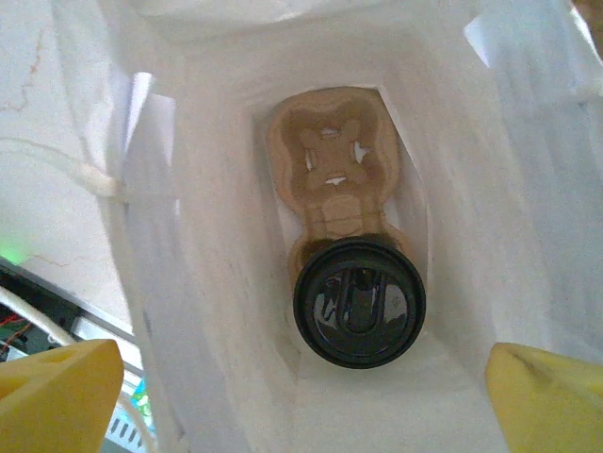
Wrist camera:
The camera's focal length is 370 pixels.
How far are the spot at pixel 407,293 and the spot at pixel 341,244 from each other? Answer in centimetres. Approximately 5.3 centimetres
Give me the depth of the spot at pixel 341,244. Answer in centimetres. Approximately 25.0 centimetres
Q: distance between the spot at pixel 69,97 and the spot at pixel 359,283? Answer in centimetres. Approximately 34.5 centimetres
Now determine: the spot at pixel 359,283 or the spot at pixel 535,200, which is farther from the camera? The spot at pixel 359,283
